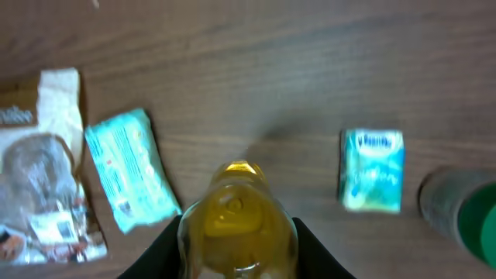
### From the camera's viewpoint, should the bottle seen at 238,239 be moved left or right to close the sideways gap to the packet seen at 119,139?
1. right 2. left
2

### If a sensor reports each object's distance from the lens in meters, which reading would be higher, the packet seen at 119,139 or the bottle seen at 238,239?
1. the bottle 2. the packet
2

